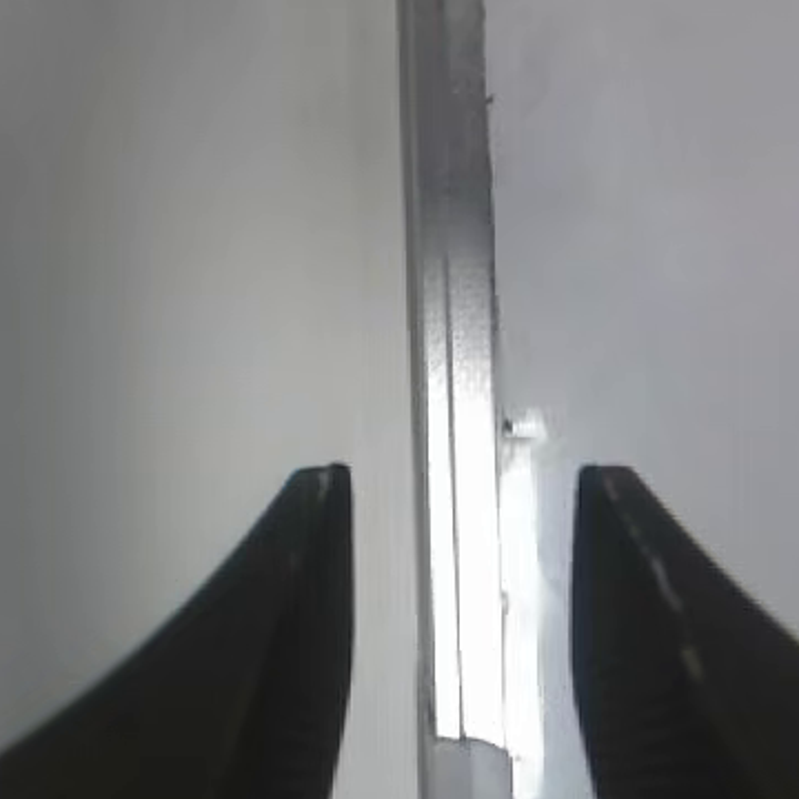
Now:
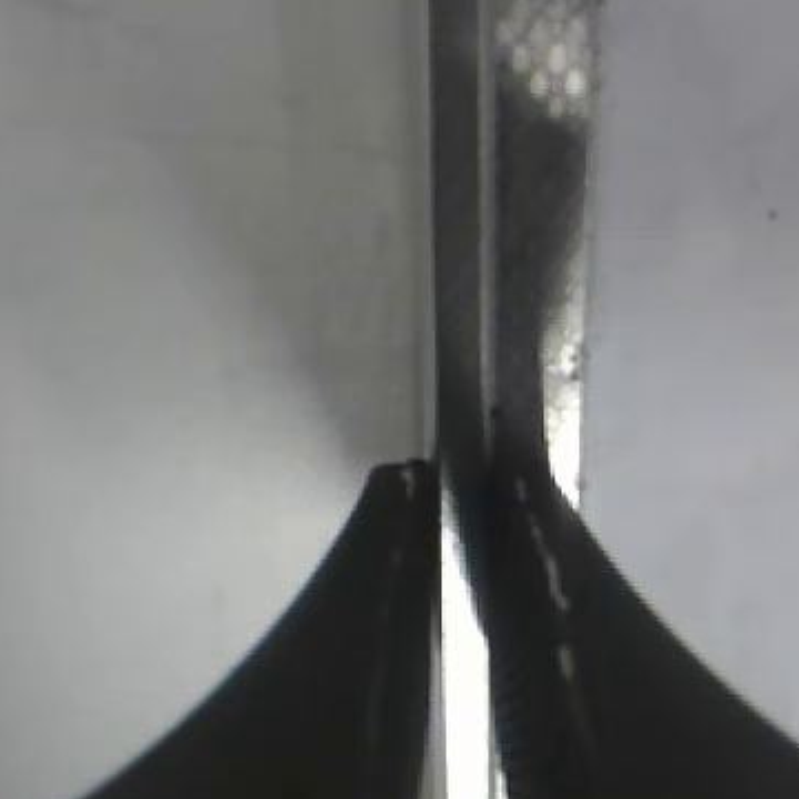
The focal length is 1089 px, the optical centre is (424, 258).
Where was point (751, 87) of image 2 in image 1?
out of view
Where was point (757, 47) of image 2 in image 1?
out of view
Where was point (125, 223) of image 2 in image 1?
out of view
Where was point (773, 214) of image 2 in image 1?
out of view
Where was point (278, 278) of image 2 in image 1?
out of view
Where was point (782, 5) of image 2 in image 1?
out of view
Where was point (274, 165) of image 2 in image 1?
out of view
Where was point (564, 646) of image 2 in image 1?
on the gripper
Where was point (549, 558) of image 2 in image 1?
on the gripper
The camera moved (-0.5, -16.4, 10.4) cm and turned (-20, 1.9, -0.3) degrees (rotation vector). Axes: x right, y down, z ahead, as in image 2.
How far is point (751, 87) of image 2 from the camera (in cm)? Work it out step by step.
In image 1: out of view, so can't triangulate
Depth ≈ 11.0 cm
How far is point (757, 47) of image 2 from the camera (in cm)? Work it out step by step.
In image 1: out of view, so can't triangulate
Depth ≈ 10.9 cm
